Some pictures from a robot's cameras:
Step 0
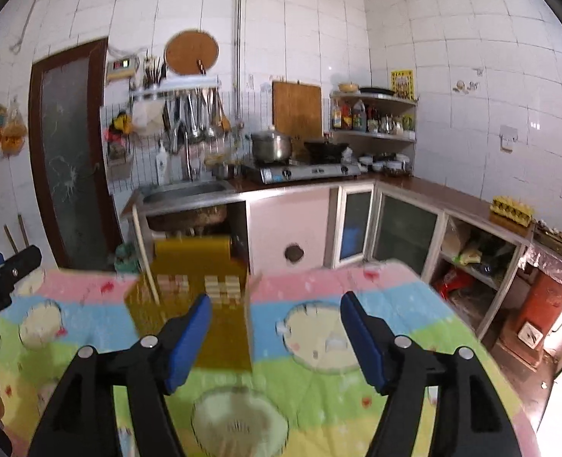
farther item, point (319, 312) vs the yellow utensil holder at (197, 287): point (319, 312)
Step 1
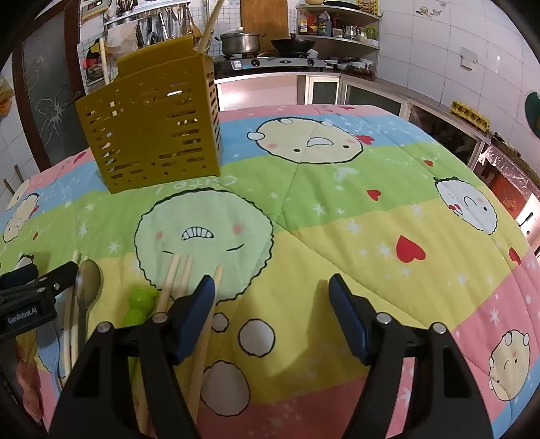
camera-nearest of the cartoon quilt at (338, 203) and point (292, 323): point (292, 323)
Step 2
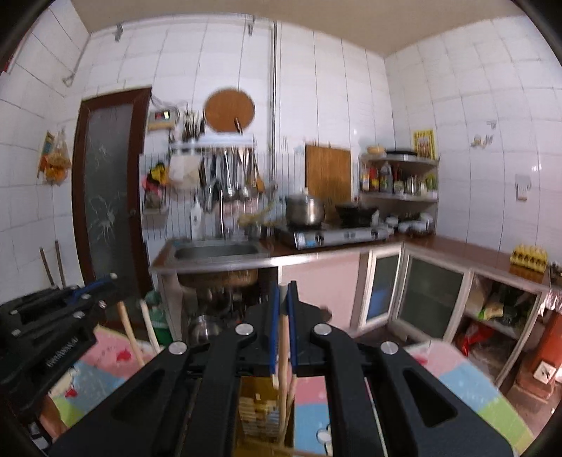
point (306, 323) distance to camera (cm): 8.4
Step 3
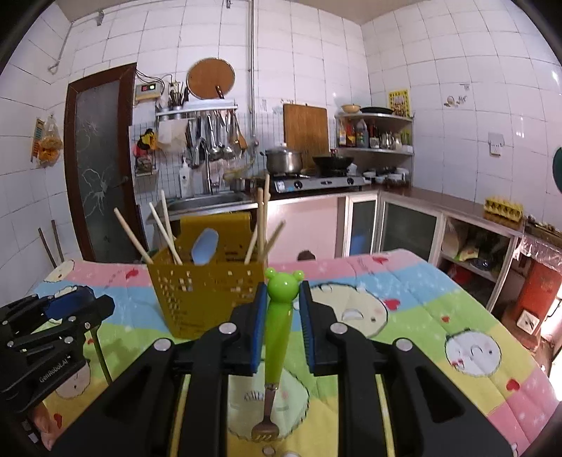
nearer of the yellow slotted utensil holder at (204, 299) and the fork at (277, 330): fork
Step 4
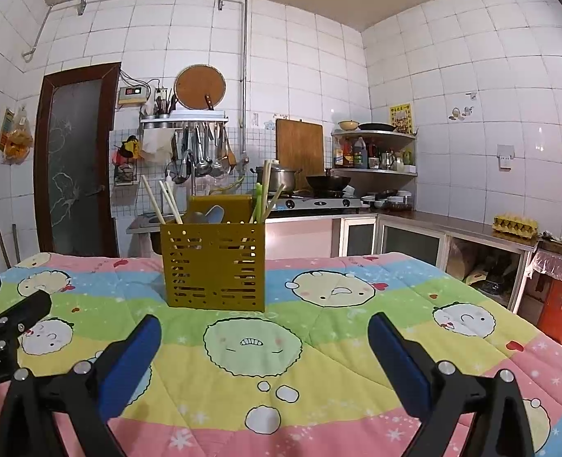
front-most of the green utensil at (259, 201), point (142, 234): green utensil at (259, 201)
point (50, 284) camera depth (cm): 34.0
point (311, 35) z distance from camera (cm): 184.5
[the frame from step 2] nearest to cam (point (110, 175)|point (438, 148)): point (110, 175)
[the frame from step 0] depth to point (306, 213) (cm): 140.3
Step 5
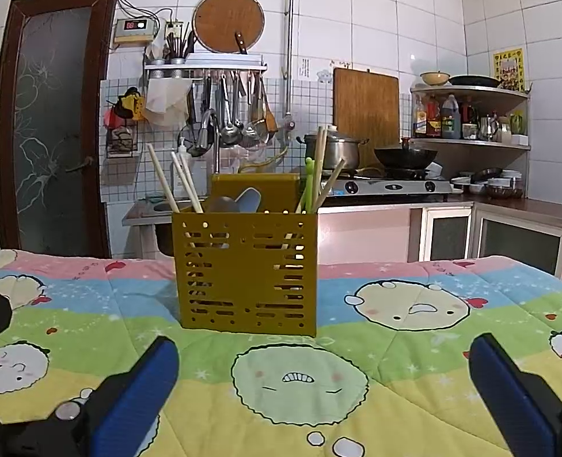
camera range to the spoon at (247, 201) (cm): 41.6
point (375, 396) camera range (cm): 24.8
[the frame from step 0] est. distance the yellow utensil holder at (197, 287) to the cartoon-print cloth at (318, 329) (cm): 19.7
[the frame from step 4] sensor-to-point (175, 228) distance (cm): 33.1
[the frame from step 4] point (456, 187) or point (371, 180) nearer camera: point (456, 187)
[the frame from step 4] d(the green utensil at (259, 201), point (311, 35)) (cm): 231.1
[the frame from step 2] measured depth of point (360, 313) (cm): 131.4
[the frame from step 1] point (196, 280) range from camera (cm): 12.9
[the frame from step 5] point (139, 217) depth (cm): 110.4
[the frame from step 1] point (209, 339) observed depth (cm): 10.3
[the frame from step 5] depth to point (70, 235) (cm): 157.5
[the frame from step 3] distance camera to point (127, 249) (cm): 140.0
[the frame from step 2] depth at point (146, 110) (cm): 111.9
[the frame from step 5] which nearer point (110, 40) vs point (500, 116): point (110, 40)
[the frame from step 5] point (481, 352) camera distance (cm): 9.2
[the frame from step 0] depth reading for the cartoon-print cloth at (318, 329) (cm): 34.7
